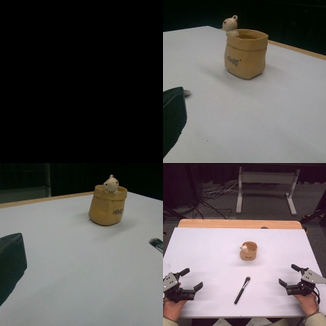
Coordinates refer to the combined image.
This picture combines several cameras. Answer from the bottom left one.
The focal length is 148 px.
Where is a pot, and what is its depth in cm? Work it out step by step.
Pixel: (107, 204)
Edge pixels: (103, 225), (110, 192)
Size in pixels = sqrt((110 - 103)^2 + (225 - 192)^2) = 34 px
Real size ≈ 7.2 cm
Distance = focal length * real size / size in pixels = 148 * 7.2 / 34 = 31.3 cm
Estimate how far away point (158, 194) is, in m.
0.78
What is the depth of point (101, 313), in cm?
15.7
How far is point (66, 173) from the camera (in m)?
1.88
